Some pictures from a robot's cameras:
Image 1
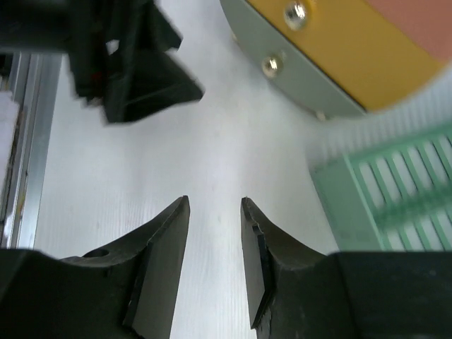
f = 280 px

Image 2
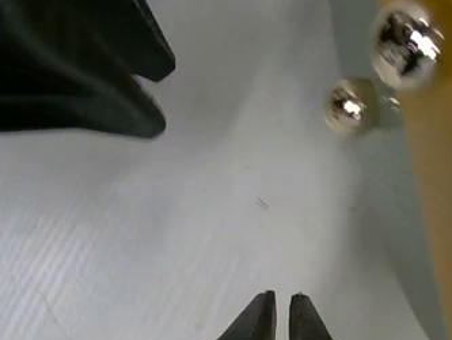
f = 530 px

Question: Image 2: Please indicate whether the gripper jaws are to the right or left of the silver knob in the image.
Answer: left

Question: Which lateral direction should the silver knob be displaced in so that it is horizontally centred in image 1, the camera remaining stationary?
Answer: left

